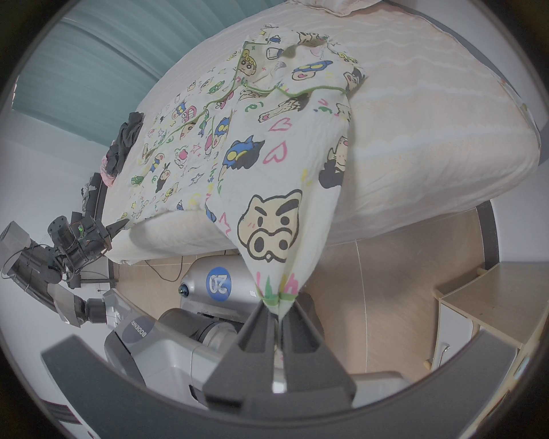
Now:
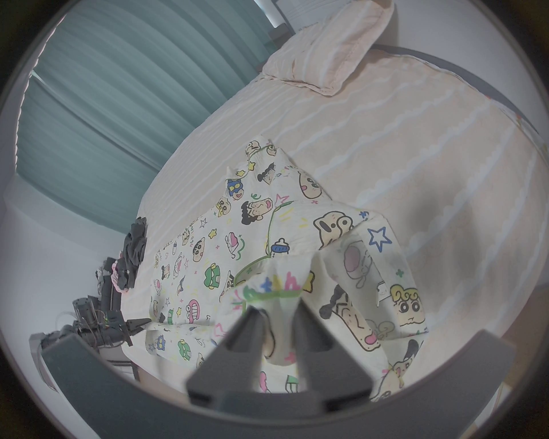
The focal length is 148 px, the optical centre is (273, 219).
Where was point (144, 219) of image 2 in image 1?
[141, 113]
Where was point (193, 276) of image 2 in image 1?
[193, 106]
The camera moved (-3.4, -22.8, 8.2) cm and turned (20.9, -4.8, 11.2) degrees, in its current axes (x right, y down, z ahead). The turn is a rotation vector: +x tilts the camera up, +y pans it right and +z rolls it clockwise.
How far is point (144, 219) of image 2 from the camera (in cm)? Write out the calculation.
Same point in image 1: (141, 113)
Lens distortion: too large to triangulate
Depth ≈ 76.3 cm
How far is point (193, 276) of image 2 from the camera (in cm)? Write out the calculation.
Same point in image 1: (193, 106)
Lens distortion: too large to triangulate
Depth ≈ 27.0 cm
